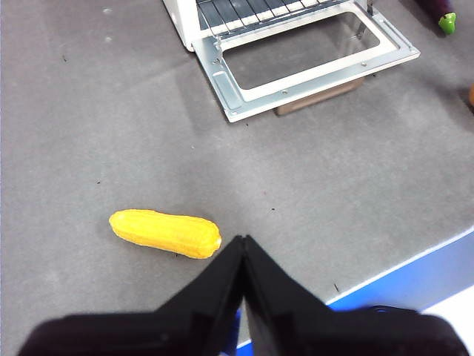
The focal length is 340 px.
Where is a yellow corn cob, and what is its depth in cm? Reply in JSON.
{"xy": [191, 236], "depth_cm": 37.2}
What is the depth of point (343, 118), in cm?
48.7
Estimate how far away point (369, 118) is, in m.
0.485
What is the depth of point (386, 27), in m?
0.516
